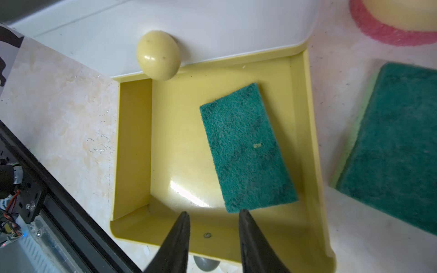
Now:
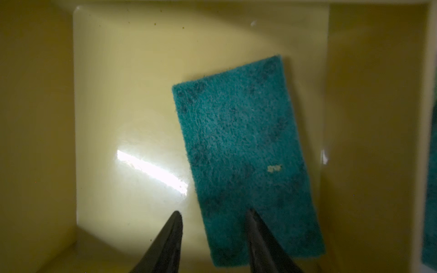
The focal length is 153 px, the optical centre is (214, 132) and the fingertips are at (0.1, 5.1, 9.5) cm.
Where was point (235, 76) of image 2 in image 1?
[232, 96]
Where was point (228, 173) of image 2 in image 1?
[231, 151]
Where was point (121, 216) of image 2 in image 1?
[173, 186]
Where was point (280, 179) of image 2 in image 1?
[262, 152]
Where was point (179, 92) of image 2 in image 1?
[203, 109]
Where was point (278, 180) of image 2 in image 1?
[260, 152]
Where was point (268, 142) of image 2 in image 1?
[252, 131]
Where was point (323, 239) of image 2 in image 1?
[294, 189]
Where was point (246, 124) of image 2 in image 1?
[239, 122]
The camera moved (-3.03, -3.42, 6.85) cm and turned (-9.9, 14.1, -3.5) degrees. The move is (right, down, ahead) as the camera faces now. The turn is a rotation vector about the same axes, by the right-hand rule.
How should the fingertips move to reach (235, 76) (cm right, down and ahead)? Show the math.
Match in image 1: (232, 96)
Lens distortion: small
Corrected for the turn = (232, 96) rotated by (9.9, -14.1, 3.5) degrees = (197, 67)
Shift in x = 197 - 235 = -38 px
Pixels from centre = 197 - 214 = -17 px
Depth = (focal length × move right - pixels from centre × move ahead) / shift = (153 × (-3.03) - (-17) × 6.85) / (-38) = (-463.59 - (-116.45)) / (-38) = -347.14 / (-38) = 9.1 cm
Right of the camera ≈ 1.3 cm
Down from the camera ≈ -3.2 cm
Offset = (right, down, depth) - fingertips = (1.3, -3.2, 9.1) - (0.1, 5.1, 9.5) = (1.2, -8.3, -0.4) cm
Between the fingers? no
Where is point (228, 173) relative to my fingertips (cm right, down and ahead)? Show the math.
Match in image 1: (231, 151)
Lens distortion: small
Corrected for the turn = (231, 151) rotated by (9.9, -14.1, 3.5) degrees = (193, 124)
Shift in y = 124 - 173 = -49 px
Pixels from centre = 124 - 132 = -8 px
Depth = (focal length × move down - pixels from centre × move ahead) / shift = (153 × (-3.42) - (-8) × 6.85) / (-49) = (-523.26 - (-54.8)) / (-49) = -468.46 / (-49) = 9.6 cm
Right of the camera ≈ 0.9 cm
Down from the camera ≈ 2.4 cm
Offset = (right, down, depth) - fingertips = (0.9, 2.4, 9.6) - (0.1, 5.1, 9.5) = (0.8, -2.7, 0.1) cm
Between the fingers? no
